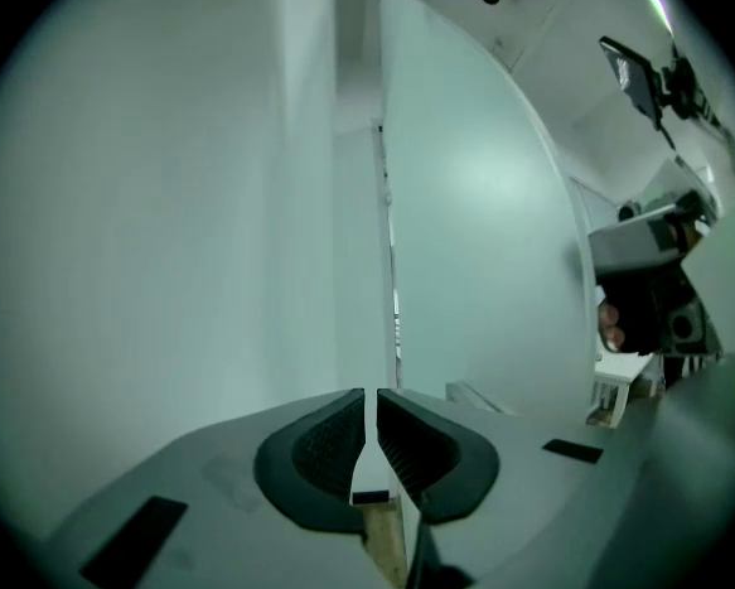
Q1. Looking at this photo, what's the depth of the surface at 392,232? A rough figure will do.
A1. The surface at 392,232 sits about 97 centimetres away.

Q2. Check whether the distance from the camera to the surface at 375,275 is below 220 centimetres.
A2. Yes

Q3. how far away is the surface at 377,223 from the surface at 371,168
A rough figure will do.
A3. Approximately 35 centimetres.

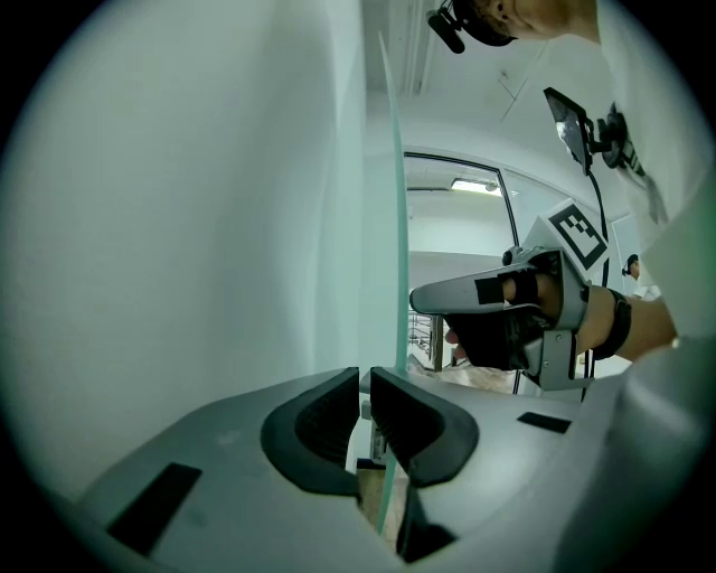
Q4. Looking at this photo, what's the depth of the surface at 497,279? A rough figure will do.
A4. The surface at 497,279 sits about 11 centimetres away.

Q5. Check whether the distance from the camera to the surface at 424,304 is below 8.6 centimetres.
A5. No

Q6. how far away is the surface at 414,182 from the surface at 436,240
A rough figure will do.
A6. Approximately 107 centimetres.

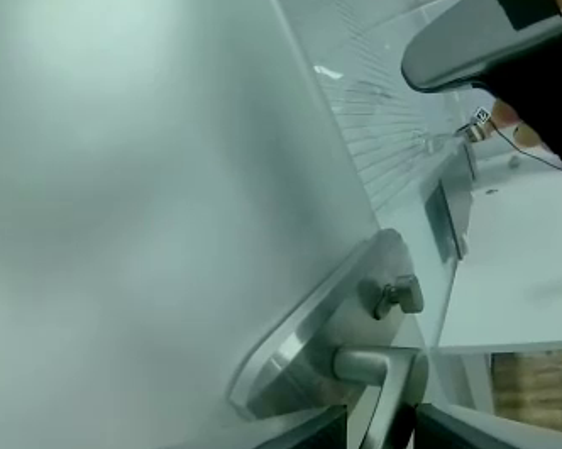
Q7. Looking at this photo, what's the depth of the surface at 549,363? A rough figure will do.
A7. The surface at 549,363 sits about 62 centimetres away.

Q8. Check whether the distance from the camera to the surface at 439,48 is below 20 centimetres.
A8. Yes

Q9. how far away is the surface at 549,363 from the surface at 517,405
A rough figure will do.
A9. Approximately 29 centimetres.

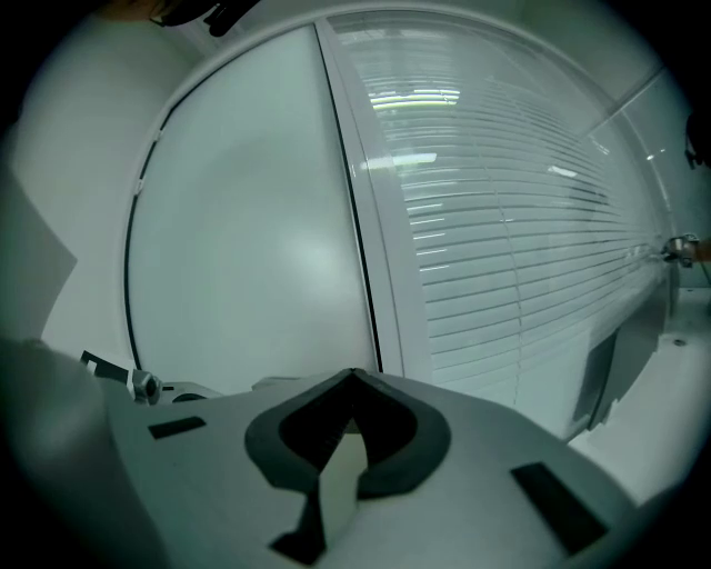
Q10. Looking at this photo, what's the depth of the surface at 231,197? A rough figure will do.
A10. The surface at 231,197 sits about 25 centimetres away.

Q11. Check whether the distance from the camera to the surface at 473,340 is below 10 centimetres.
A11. No

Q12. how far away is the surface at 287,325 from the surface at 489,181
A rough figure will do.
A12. Approximately 37 centimetres.

